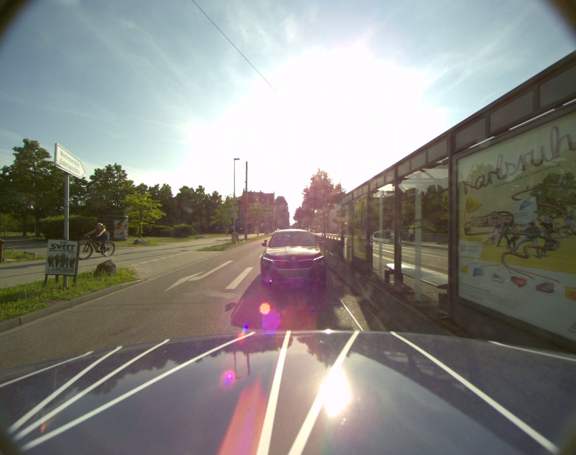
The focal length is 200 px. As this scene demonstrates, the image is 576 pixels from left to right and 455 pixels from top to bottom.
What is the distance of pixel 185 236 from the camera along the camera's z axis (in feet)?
108

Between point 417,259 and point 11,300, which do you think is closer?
point 417,259

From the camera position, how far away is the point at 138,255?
11.8 metres

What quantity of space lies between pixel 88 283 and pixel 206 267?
13.1ft

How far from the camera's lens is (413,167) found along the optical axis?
3.36 metres

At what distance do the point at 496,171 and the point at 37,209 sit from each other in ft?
157

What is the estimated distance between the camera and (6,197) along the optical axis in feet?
89.2

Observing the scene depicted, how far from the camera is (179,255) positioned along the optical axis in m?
12.4

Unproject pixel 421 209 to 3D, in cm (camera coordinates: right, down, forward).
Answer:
(209, -31, 319)

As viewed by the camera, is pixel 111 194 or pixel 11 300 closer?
pixel 11 300

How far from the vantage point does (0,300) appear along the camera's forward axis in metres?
4.41

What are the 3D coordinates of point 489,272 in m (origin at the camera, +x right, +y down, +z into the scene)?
(2.06, 0.44, 2.07)

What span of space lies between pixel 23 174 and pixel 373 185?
4556cm

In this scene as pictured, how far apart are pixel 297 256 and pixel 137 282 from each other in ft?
18.1

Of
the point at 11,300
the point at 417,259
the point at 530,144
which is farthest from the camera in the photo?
the point at 11,300

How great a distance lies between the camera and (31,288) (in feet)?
17.3

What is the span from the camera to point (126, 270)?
790 centimetres

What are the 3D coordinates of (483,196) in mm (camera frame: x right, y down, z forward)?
(2074, -359, 2161)

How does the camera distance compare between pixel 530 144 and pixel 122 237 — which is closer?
pixel 530 144

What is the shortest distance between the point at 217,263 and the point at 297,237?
556 centimetres

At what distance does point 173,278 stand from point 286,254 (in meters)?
4.47

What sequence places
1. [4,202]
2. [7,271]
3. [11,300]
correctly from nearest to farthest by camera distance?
1. [11,300]
2. [7,271]
3. [4,202]

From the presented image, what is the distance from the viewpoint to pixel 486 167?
2129 millimetres
